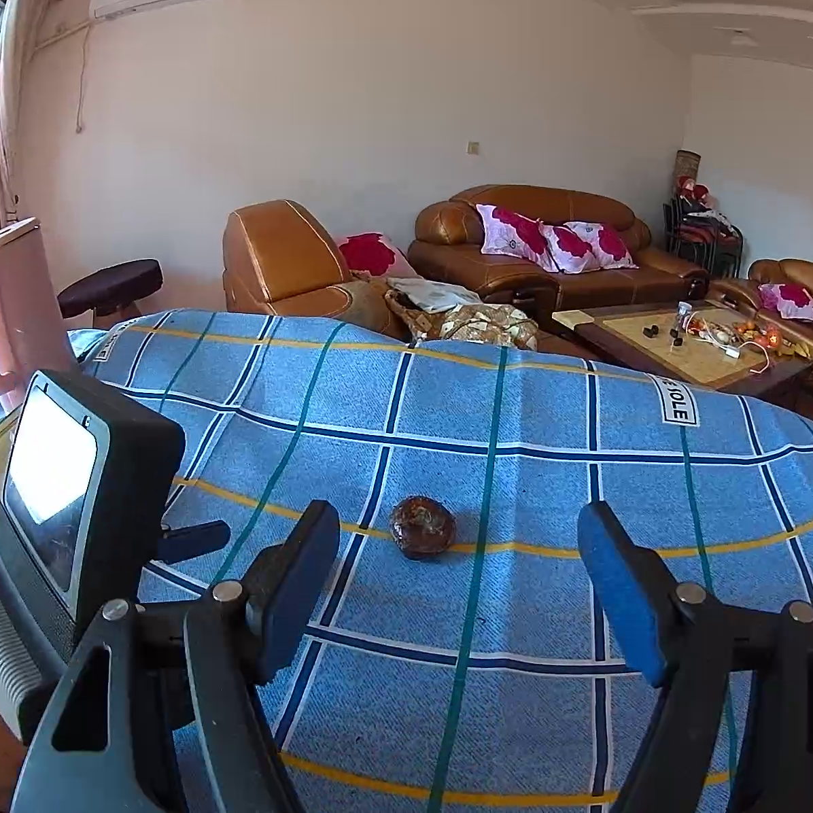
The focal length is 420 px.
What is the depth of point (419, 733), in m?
0.152
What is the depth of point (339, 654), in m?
0.186
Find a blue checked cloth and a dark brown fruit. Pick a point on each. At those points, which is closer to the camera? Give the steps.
Blue checked cloth: at (464, 682), depth ~ 17.7 cm
Dark brown fruit: at (423, 529), depth ~ 24.3 cm
Compare the depths: 17.7 < 24.3
Answer: blue checked cloth
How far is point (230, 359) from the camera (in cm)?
36.5
